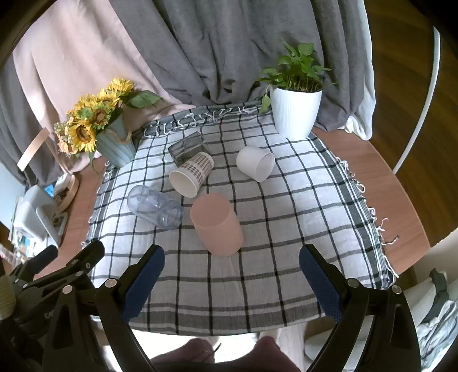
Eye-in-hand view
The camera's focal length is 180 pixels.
**I'd like to know the width of the plain white cup seen at 255,163. I need it in centimeters. Return JSON.**
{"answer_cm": 8.6}

**how far away is the black-and-white checked tablecloth seen at 258,286 from the camera in this shot
I need it in centimeters. Return JSON.**
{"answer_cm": 26.4}

**The plaid-printed paper cup seen at 191,174 vs the matte pink plastic cup seen at 217,225, which is nearer the lens? Return JSON.**
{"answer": "matte pink plastic cup"}

**Estimate, in the real 3D scene, the distance from the black-and-white checked tablecloth seen at 258,286 to the plaid-printed paper cup seen at 191,174. I need it in centimeters. Return JSON.**
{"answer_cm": 24.4}

